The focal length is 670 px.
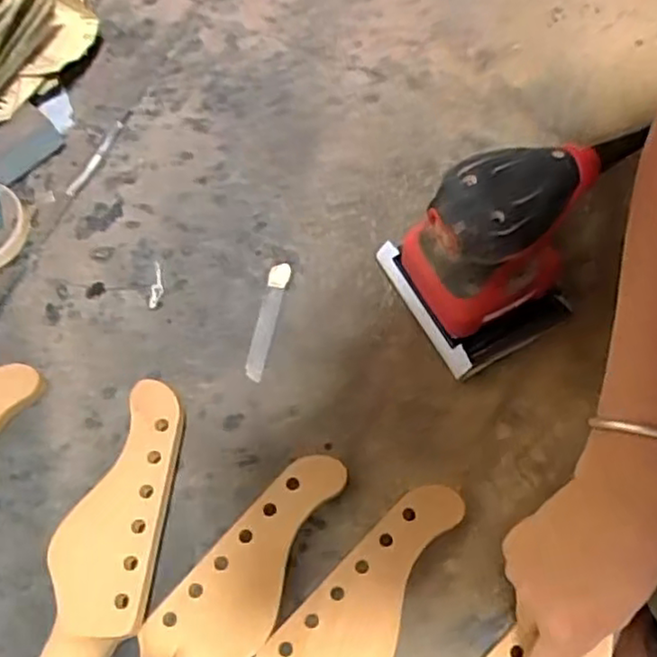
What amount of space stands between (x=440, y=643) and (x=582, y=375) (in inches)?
8.94

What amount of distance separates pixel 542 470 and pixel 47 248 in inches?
17.27

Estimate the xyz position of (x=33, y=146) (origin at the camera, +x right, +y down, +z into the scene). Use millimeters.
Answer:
(-254, -155, 601)

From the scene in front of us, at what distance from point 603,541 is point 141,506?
11.65 inches

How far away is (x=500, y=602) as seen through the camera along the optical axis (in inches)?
17.48

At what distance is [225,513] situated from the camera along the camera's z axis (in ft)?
1.57

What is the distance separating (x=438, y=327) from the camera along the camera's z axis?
517mm

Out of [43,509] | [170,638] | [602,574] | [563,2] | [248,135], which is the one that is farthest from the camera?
[563,2]

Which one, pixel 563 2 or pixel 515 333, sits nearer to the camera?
pixel 515 333

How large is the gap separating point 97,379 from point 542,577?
35.2 centimetres

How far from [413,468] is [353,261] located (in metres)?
0.18

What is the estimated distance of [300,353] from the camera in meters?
0.53

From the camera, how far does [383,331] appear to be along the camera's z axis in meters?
0.54

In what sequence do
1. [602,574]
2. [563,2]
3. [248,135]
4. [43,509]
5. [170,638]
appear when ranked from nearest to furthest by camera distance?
[602,574]
[170,638]
[43,509]
[248,135]
[563,2]

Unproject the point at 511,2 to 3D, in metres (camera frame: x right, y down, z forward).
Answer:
(0.179, -0.315, 0.686)

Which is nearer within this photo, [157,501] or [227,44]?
[157,501]

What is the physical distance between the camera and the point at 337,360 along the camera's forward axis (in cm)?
52.6

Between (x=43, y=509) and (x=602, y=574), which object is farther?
(x=43, y=509)

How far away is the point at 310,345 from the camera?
533 millimetres

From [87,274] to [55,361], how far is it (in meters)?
0.08

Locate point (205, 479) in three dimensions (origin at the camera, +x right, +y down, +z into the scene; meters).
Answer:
(-0.091, 0.112, 0.492)

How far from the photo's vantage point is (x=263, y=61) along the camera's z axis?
65.4 centimetres

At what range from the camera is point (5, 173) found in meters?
0.60
